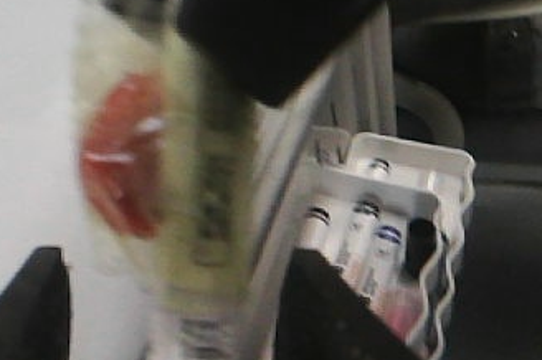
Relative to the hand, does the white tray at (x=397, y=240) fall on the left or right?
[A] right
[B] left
A
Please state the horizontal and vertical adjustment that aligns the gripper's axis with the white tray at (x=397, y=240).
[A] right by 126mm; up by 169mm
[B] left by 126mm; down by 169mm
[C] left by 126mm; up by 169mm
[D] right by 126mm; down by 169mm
D
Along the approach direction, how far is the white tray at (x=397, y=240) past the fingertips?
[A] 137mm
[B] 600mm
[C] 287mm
C
